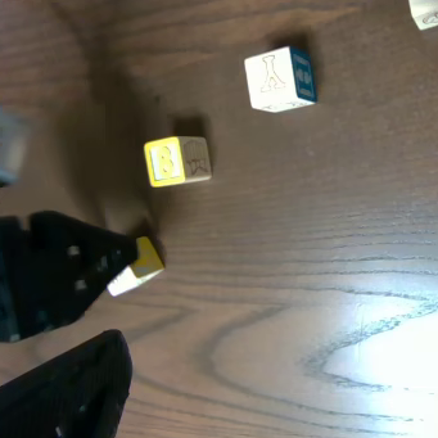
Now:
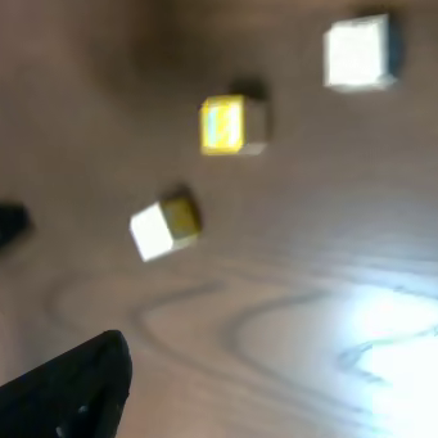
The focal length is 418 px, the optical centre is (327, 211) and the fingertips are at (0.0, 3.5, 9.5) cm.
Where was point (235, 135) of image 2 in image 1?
[177, 164]
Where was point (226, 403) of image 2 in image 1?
[208, 426]
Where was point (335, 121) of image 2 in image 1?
[269, 140]
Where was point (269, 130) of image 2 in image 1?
[212, 157]
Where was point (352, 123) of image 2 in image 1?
[284, 140]
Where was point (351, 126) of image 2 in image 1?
[284, 143]
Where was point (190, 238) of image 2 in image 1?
[155, 273]
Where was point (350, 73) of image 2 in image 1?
[270, 94]
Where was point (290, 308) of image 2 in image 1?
[255, 324]
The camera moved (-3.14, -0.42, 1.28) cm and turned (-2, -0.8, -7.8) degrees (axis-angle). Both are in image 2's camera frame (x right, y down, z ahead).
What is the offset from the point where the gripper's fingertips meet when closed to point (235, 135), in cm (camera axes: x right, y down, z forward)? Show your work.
Match in image 1: (177, 164)
Lens distortion: small
Without the rotation = (177, 164) rotated by (2, 0.8, 7.8) degrees = (191, 130)
Parallax in x = 191 - 235 = -44 px
Pixels from centre = 191 - 327 = -136 px
Depth = (focal length * move right - pixels from centre * move ahead) / parallax = (418 * (-3.14) - (-136) * 1.28) / (-44) = (-1312.52 - (-174.08)) / (-44) = -1138.44 / (-44) = 25.9 cm
Right of the camera = (x - centre x) * depth / focal length = (235 - 327) * 25.9 / 418 = -5.7 cm
Down from the camera = (y - centre y) * depth / focal length = (135 - 211) * 25.9 / 418 = -4.7 cm
Offset = (right, down, depth) - fingertips = (-5.7, -4.7, 25.9) - (0.0, 3.5, 9.5) = (-5.7, -8.2, 16.4) cm
Between the fingers? no
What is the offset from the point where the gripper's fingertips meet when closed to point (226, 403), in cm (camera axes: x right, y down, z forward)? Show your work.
Match in image 1: (208, 426)
Lens distortion: small
Without the rotation = (208, 426) rotated by (2, 0.8, 7.8) degrees = (190, 390)
Parallax in x = 190 - 226 = -36 px
Pixels from centre = 190 - 327 = -137 px
Depth = (focal length * move right - pixels from centre * move ahead) / parallax = (418 * (-3.14) - (-137) * 1.28) / (-36) = (-1312.52 - (-175.36)) / (-36) = -1137.16 / (-36) = 31.6 cm
Right of the camera = (x - centre x) * depth / focal length = (226 - 327) * 31.6 / 418 = -7.6 cm
Down from the camera = (y - centre y) * depth / focal length = (403 - 211) * 31.6 / 418 = 14.5 cm
Offset = (right, down, depth) - fingertips = (-7.6, 14.5, 31.6) - (0.0, 3.5, 9.5) = (-7.6, 11.0, 22.1) cm
Between the fingers? no
